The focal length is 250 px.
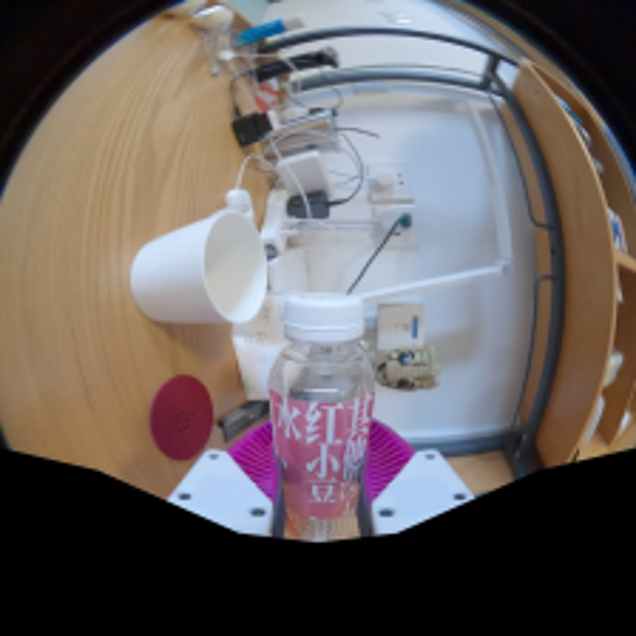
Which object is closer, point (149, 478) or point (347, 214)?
point (149, 478)

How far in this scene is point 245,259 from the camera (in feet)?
0.616

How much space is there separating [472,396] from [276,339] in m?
0.434

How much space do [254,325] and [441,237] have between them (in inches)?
14.17

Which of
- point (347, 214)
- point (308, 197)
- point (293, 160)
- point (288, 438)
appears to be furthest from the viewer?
point (347, 214)

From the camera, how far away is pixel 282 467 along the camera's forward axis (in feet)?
0.342

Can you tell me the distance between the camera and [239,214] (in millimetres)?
148

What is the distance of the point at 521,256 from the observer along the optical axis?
0.358 m

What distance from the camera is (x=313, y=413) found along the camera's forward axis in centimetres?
9.2

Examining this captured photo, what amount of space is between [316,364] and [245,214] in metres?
0.241

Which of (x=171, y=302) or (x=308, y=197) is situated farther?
(x=308, y=197)

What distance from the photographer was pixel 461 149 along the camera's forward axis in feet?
1.135

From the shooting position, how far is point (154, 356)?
0.171 meters

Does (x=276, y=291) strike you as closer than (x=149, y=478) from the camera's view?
No

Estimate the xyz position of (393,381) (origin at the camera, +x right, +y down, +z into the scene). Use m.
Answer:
(0.101, 0.088, 0.319)

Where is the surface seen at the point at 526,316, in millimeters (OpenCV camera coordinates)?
(431, -1, 376)

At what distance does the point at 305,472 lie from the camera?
0.099m

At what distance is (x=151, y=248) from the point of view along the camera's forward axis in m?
0.144

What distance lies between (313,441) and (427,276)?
1.332 feet

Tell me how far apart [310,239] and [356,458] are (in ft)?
1.389

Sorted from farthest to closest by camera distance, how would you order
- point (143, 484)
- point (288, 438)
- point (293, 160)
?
point (293, 160) → point (143, 484) → point (288, 438)

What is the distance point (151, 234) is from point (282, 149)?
10.33 inches

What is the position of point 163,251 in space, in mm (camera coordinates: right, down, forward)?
(-101, -43, 134)
